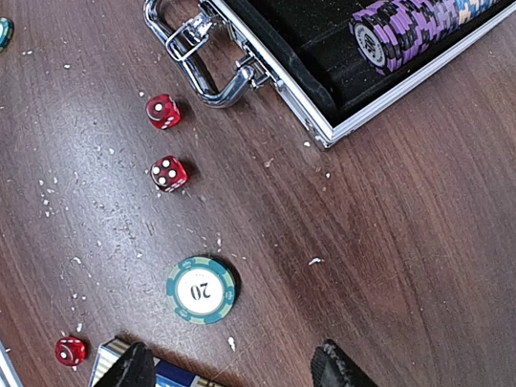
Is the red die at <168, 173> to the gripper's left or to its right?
Left
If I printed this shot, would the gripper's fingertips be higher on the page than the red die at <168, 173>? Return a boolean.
False
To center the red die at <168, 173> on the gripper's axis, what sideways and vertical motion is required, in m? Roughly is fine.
0.03 metres left / 0.02 metres up
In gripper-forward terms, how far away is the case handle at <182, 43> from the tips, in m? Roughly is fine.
0.14 metres
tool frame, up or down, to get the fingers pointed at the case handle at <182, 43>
Up
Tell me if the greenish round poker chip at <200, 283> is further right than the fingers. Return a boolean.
False
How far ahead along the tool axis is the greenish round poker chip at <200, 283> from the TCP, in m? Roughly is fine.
0.08 metres
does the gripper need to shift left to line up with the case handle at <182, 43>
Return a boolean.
True
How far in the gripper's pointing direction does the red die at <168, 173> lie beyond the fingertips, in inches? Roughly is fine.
4 inches
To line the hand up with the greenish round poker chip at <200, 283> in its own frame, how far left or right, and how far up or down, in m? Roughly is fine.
0.02 metres left / 0.03 metres down
